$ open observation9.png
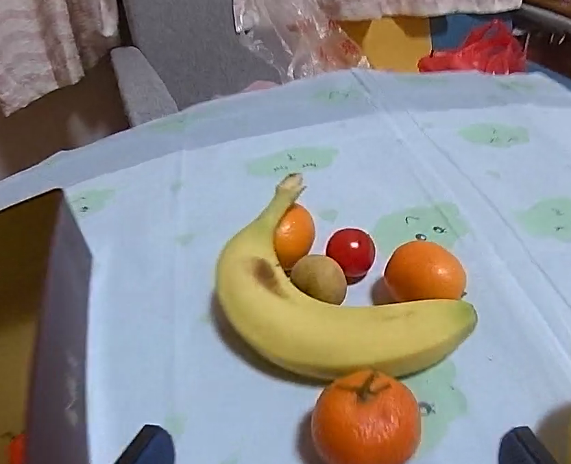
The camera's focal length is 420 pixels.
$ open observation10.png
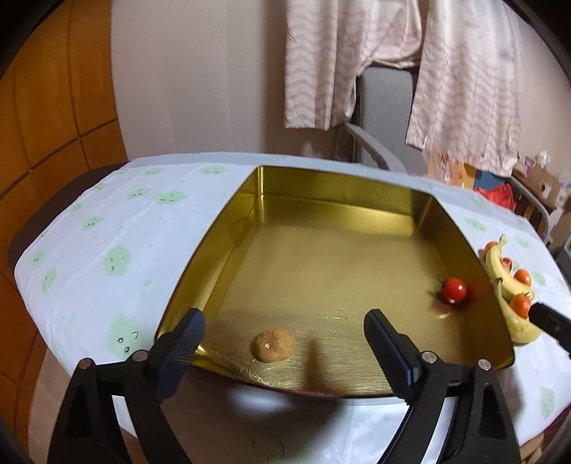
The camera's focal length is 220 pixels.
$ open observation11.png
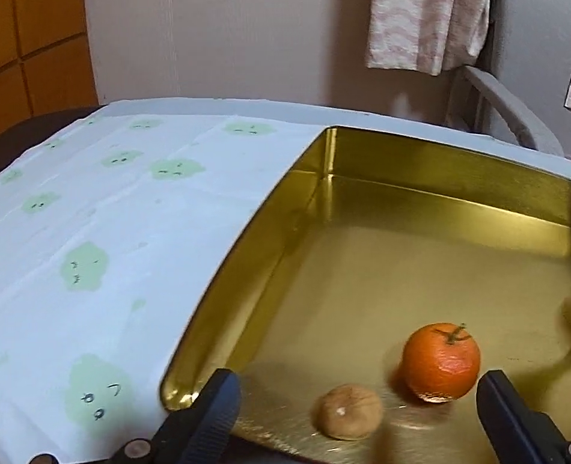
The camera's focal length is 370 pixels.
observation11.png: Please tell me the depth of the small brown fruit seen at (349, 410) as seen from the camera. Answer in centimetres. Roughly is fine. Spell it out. Fourteen centimetres.
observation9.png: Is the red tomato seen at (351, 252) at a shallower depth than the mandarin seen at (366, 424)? No.
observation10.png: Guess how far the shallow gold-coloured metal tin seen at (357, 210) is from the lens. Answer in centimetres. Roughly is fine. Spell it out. Thirty-one centimetres.
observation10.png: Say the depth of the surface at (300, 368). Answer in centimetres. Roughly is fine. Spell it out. Fifteen centimetres.
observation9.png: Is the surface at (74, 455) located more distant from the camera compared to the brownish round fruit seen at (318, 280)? No.
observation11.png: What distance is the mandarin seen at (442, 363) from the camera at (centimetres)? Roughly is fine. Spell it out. Fourteen centimetres.
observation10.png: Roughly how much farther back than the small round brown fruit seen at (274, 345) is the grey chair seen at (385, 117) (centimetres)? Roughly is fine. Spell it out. Sixty-five centimetres.
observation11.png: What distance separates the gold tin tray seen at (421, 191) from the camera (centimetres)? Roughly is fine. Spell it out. Thirty-three centimetres.
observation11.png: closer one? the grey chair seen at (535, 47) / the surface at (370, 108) The grey chair seen at (535, 47).
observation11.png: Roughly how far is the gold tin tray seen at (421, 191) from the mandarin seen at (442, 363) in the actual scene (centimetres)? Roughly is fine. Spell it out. Twenty-one centimetres.
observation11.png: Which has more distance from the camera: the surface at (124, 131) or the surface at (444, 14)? The surface at (444, 14).
